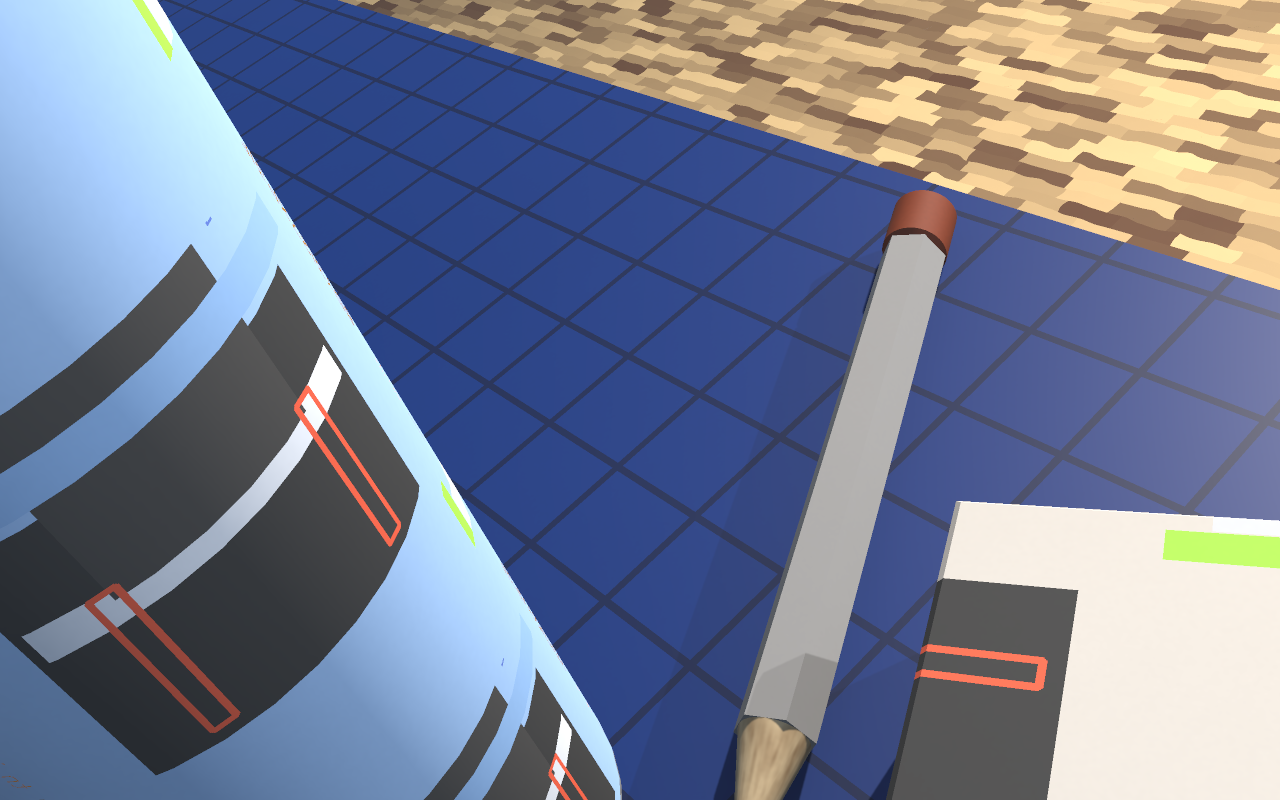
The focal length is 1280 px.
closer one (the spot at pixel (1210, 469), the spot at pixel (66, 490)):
The spot at pixel (66, 490).
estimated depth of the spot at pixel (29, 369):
0.08 metres.
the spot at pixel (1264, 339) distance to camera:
0.18 metres.
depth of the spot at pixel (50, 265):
0.08 metres.
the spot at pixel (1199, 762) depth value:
0.12 metres.
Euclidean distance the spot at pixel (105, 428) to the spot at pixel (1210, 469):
0.14 metres.
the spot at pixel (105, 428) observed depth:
0.09 metres.
